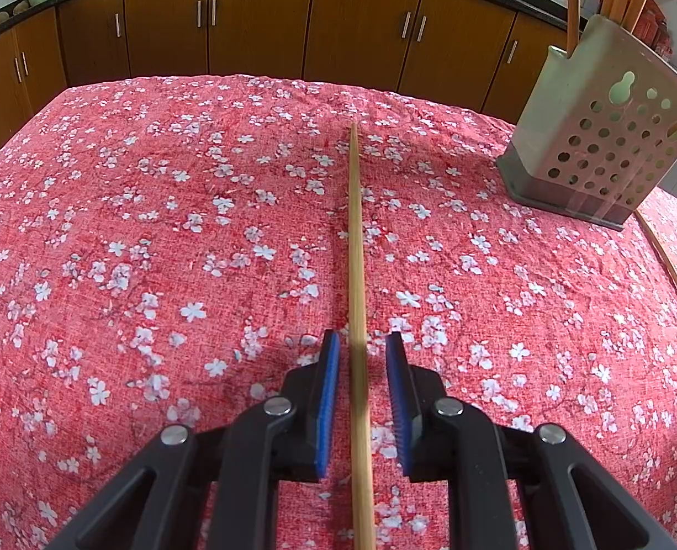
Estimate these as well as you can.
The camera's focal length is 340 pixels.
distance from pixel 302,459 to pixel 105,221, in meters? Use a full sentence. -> From pixel 302,459 to pixel 105,221 it is 0.166 m.
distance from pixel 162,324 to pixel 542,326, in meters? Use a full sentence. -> From pixel 162,324 to pixel 542,326 it is 0.180 m.
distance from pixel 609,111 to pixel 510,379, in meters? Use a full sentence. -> From pixel 609,111 to pixel 510,379 it is 0.172 m.
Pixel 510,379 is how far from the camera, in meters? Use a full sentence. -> The estimated depth of pixel 510,379 from the camera is 0.132 m.
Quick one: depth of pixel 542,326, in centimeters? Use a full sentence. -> Pixel 542,326 has a depth from the camera of 15.1 cm.
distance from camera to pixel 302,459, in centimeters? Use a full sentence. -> Pixel 302,459 appears at a camera distance of 6.7 cm.
